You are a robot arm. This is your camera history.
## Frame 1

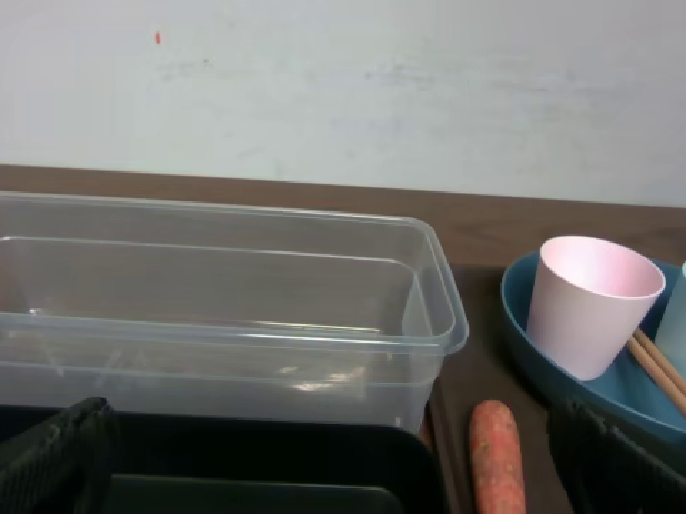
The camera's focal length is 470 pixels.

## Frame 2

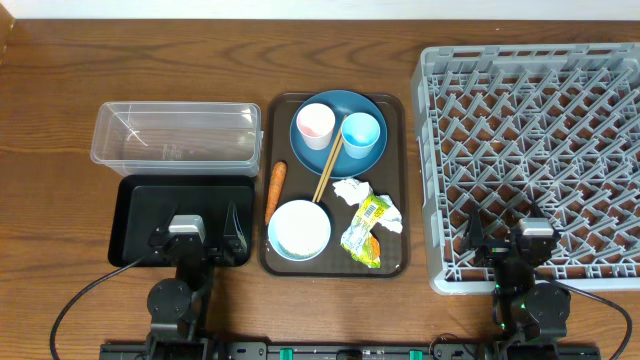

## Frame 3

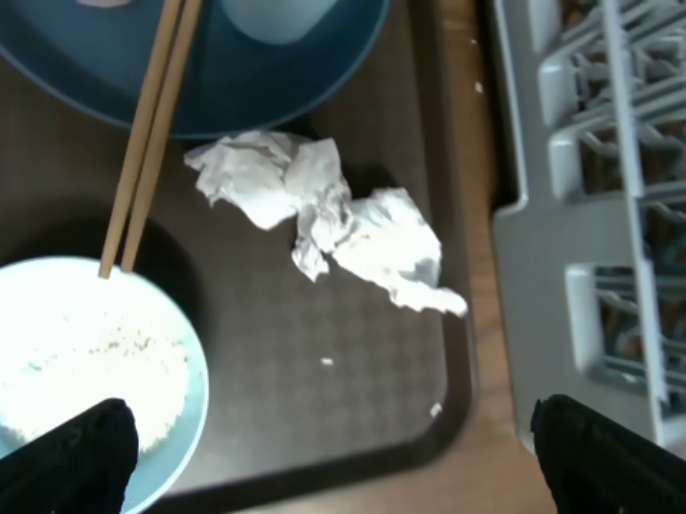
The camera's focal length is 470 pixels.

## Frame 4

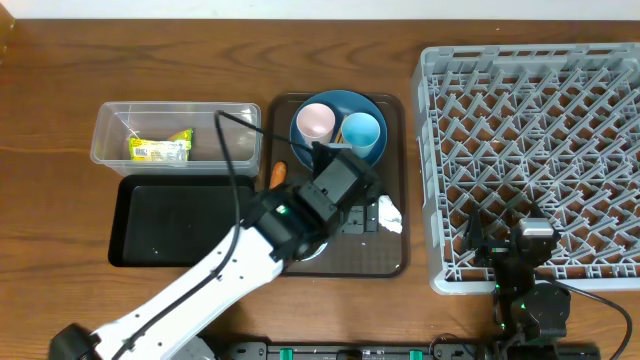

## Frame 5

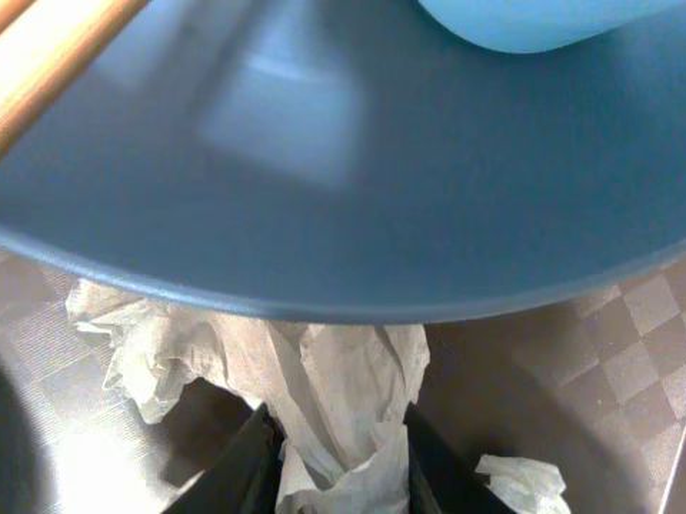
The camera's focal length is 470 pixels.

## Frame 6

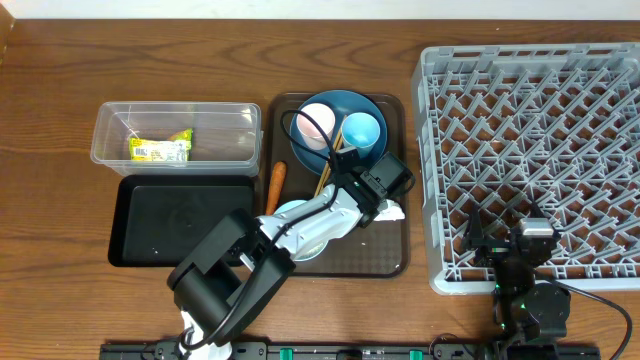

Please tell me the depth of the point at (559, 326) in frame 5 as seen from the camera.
11.2 centimetres
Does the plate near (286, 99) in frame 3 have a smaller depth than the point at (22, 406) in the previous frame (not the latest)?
no
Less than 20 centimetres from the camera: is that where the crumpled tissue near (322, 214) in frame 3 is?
no
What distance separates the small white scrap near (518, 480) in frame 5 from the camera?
11.0 centimetres
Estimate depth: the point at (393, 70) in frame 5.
9.7 centimetres
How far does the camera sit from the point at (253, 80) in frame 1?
54.2 centimetres
